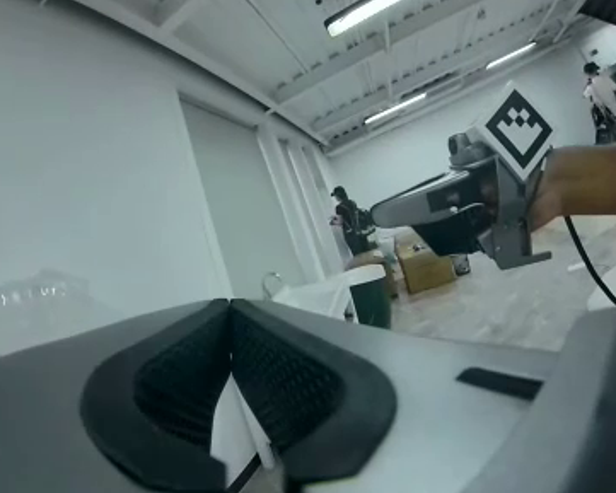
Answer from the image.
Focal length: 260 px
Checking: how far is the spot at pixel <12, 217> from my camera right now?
~477 mm.
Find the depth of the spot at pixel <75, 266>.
~678 mm.
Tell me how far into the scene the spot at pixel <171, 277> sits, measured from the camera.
~1096 mm.
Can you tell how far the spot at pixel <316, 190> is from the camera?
~4109 mm.
